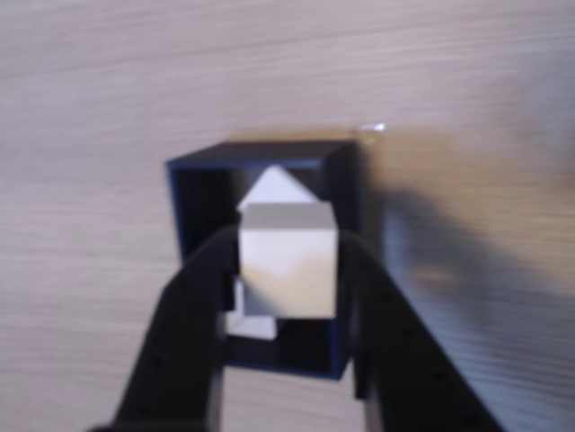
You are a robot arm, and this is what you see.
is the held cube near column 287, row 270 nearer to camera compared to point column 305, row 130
yes
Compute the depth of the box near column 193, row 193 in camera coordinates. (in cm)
15.9 centimeters
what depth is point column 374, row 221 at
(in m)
0.168 meters
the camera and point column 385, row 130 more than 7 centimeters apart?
yes
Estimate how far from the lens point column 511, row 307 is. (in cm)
15.2 centimeters
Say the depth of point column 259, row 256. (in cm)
11.4 centimeters
